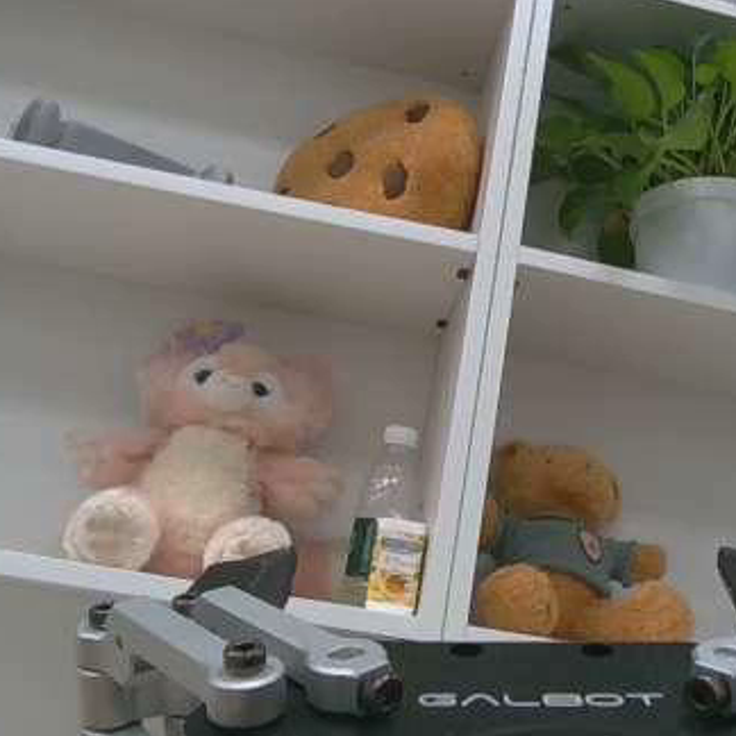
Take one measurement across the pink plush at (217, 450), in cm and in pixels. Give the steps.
Actual span ≈ 20.6 cm
Edge pixels: (92, 438), (318, 461)
Apparent span = √((318 - 92)² + (461 - 438)²) = 227 px
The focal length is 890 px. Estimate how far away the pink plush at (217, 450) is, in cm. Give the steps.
Depth = focal length × actual span / apparent span = 890 × 20.6 / 227 = 80.8 cm
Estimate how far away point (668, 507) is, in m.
1.02
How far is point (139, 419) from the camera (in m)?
0.94
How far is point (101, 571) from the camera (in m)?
0.68
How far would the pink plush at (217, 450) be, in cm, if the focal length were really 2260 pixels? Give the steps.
Depth = focal length × actual span / apparent span = 2260 × 20.6 / 227 = 205.1 cm
